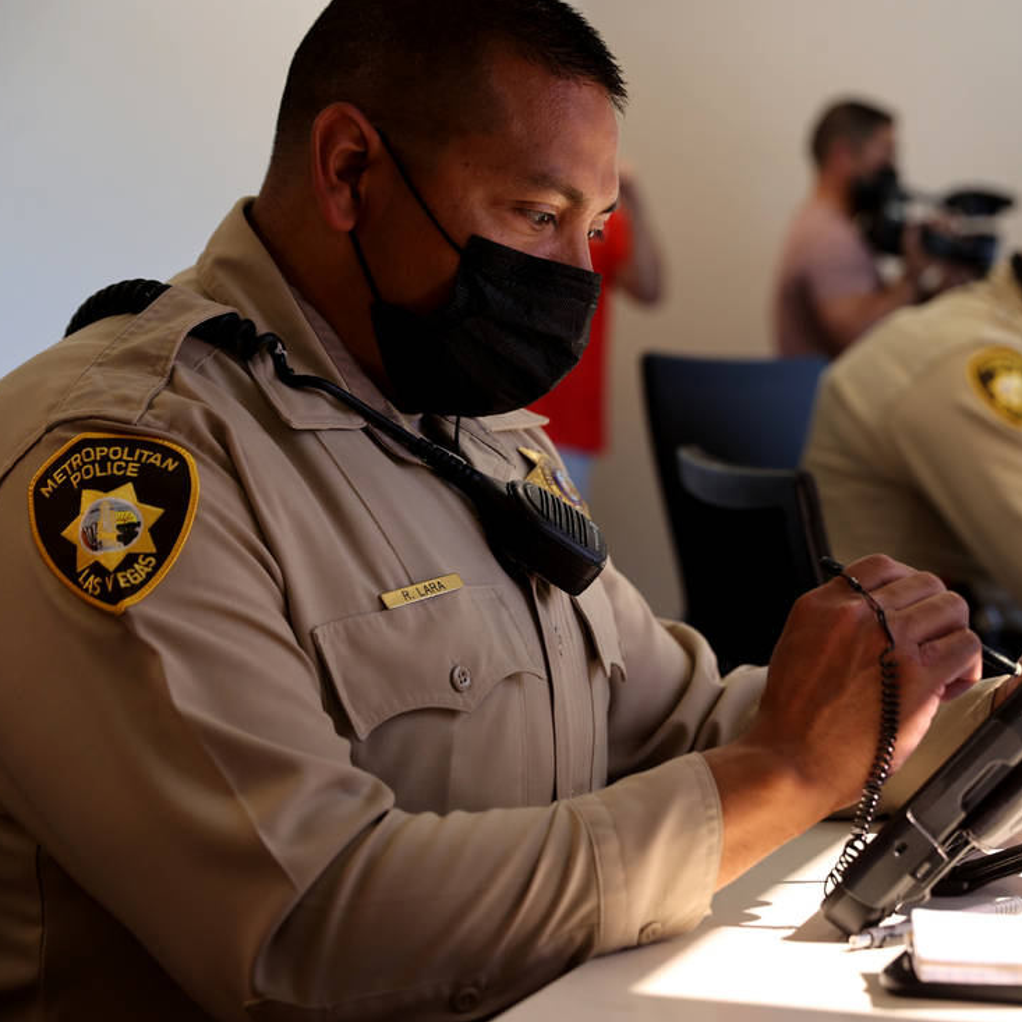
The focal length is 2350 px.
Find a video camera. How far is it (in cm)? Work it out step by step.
Pixel: (933, 220)
Opposite edges: (855, 205), (997, 232)
Size in pixels = sqrt((997 - 855)**2 + (232 - 205)**2) = 145 px
Real size ~ 24.5 cm
Distance from the camera = focal length * real size / size in pixels = 2350 * 24.5 / 145 = 397.1 cm
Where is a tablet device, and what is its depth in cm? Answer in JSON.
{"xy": [1001, 766], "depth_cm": 116.5}
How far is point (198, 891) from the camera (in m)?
1.13
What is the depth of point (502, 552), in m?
1.37
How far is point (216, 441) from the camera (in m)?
1.24
